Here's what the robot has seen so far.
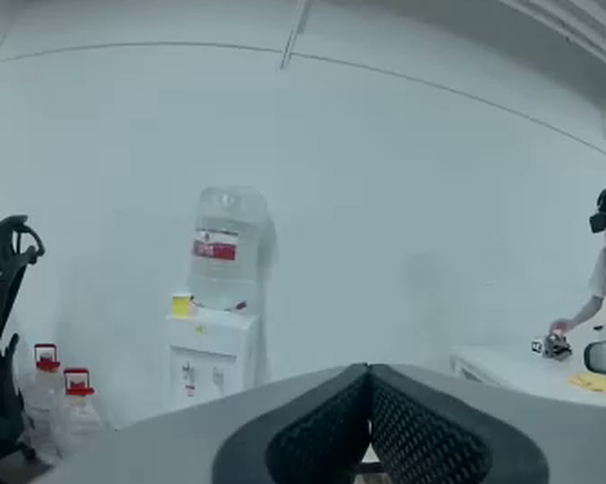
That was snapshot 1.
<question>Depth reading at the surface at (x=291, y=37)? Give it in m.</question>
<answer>1.29</answer>
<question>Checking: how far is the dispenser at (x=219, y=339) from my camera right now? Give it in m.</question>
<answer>0.93</answer>
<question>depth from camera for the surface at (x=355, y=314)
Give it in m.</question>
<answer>1.22</answer>
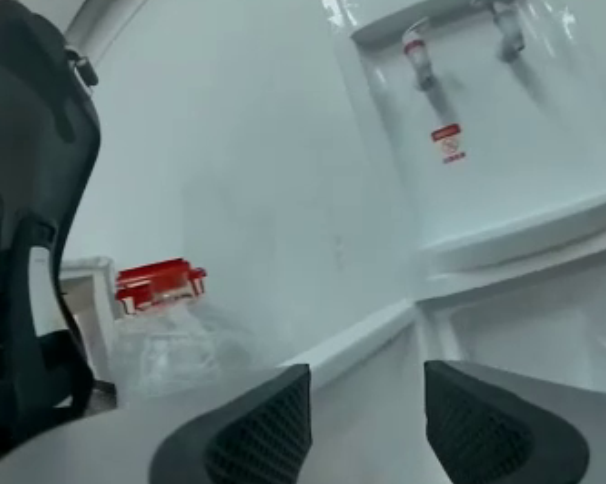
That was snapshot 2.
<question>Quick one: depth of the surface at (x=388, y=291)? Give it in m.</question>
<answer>0.59</answer>
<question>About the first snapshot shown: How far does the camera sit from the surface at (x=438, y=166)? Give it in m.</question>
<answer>1.25</answer>
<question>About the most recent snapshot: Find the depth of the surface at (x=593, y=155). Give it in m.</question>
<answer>0.18</answer>
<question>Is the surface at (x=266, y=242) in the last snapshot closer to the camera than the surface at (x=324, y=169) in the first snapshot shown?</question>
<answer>yes</answer>
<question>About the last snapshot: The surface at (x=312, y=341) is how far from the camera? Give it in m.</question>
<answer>0.70</answer>
